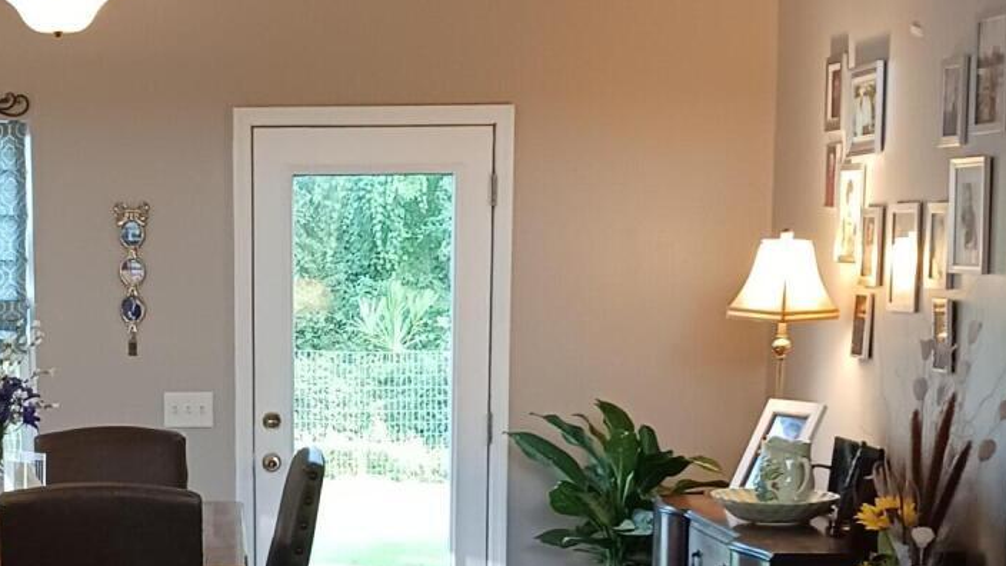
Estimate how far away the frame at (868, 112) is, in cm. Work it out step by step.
Opposite edges: (866, 60), (864, 155)
Real span ≈ 27.3 cm
Apparent span = √((866 - 864)² + (155 - 60)²) = 95 px
Focal length ≈ 2230 px
Depth = focal length × real span / apparent span = 2230 × 27.3 / 95 = 640.8 cm
